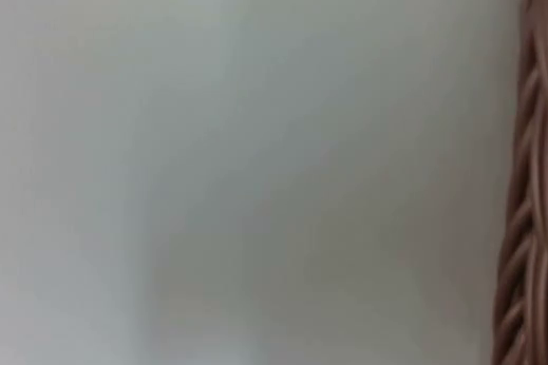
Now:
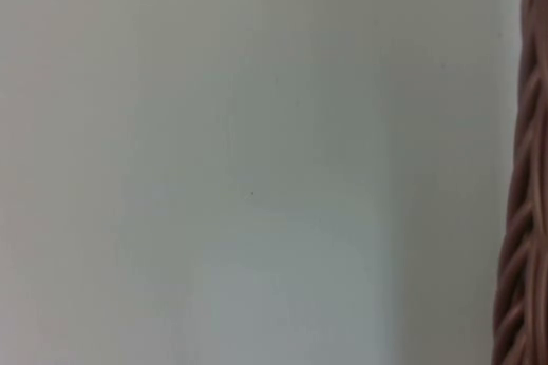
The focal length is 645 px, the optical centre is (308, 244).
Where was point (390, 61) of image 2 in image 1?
out of view
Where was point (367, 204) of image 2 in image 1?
out of view
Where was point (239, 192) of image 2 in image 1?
out of view
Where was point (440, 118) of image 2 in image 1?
out of view
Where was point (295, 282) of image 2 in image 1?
out of view
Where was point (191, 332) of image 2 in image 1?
out of view
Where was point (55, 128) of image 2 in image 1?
out of view
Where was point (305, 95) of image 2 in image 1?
out of view
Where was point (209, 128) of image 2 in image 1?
out of view
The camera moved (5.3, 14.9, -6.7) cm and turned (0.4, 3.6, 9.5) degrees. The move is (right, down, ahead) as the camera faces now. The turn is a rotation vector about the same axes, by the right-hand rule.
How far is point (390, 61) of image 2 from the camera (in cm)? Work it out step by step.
Match in image 1: out of view, so can't triangulate
Depth ≈ 25.5 cm
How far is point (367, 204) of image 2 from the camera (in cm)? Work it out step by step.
Match in image 1: out of view, so can't triangulate
Depth ≈ 26.2 cm
